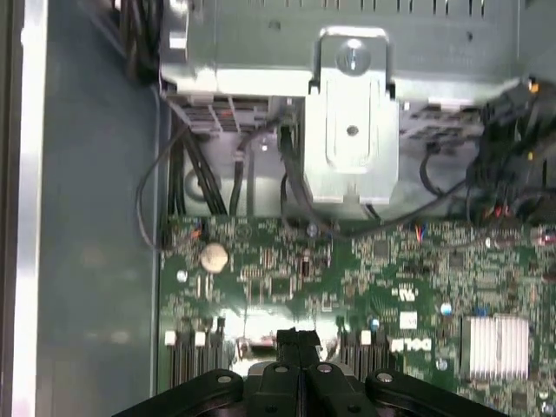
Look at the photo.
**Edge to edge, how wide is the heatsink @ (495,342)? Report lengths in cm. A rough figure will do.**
That'd be about 5 centimetres.

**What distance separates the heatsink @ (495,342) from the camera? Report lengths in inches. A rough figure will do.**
Close to 10 inches.

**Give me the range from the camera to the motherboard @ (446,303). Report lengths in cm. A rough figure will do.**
It's about 25 centimetres away.

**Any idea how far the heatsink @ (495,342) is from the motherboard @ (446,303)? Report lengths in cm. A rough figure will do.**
That's roughly 5 centimetres.

